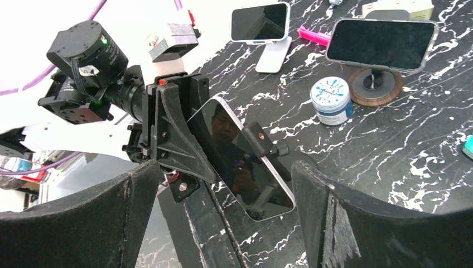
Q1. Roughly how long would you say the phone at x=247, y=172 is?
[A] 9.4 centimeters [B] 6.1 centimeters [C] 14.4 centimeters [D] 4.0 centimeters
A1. [C]

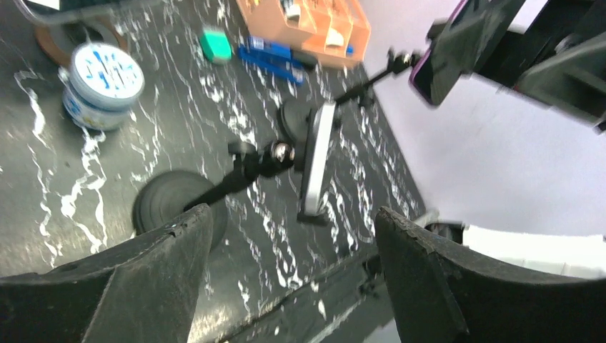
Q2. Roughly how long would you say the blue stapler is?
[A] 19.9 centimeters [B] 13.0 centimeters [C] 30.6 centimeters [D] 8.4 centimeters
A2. [B]

